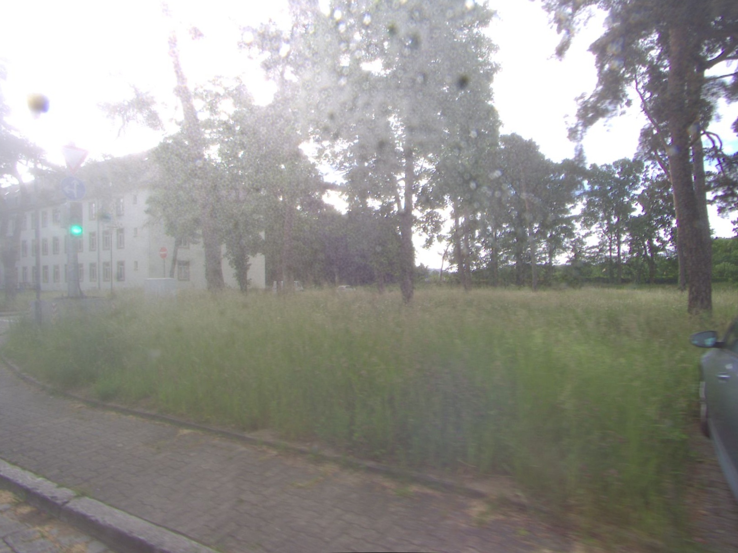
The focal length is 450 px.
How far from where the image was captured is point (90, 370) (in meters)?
6.15

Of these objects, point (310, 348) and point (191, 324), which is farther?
point (191, 324)

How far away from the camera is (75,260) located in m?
57.5

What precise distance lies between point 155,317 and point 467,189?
57.7ft

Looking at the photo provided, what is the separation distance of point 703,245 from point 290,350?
10088 millimetres

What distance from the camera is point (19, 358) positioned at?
8.26m

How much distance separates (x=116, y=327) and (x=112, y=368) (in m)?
0.53

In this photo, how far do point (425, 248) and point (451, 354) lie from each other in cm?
1788

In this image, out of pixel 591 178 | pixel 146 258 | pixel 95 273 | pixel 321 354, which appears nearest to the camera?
pixel 321 354

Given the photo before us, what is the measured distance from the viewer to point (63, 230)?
59.2m

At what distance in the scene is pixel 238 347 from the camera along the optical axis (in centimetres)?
508

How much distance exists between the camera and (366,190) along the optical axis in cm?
2002

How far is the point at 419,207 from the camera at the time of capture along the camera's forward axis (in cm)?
2124

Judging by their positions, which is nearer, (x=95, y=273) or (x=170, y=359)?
(x=170, y=359)

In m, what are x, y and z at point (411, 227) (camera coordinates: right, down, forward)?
(1.92, -2.13, 20.49)

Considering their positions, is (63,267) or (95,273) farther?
(63,267)

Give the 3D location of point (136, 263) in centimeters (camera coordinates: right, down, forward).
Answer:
(-2544, -138, 5046)

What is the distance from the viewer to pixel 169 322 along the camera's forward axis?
6.49 metres

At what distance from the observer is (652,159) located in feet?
19.5

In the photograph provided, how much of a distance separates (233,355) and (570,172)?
20.0 feet

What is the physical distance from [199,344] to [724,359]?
565 centimetres

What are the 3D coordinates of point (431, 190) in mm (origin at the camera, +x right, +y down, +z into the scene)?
(3211, -4229, 23161)

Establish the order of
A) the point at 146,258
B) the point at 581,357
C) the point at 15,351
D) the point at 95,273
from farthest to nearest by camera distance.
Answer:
the point at 95,273, the point at 146,258, the point at 15,351, the point at 581,357
